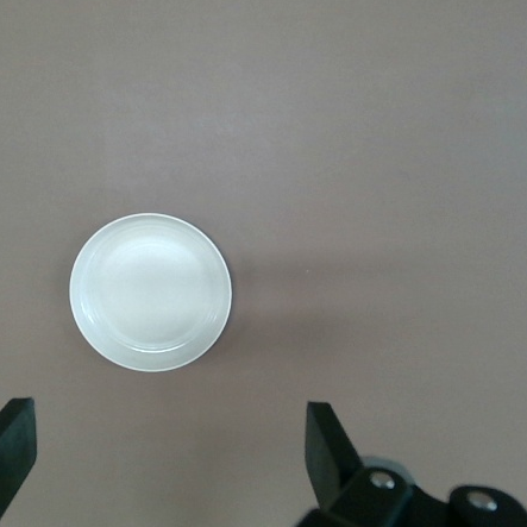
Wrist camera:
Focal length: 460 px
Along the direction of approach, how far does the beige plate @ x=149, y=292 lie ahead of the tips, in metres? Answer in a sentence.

It's 0.417m.

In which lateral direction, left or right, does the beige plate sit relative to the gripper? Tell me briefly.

Hmm, left.

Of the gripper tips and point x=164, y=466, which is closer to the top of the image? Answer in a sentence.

The gripper tips are nearer the top of the image than point x=164, y=466.

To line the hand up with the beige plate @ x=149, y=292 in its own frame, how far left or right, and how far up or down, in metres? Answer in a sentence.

Go 0.056m to the left and 0.050m down.

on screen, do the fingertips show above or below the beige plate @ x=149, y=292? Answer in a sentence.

In the photo, the fingertips are below the beige plate @ x=149, y=292.

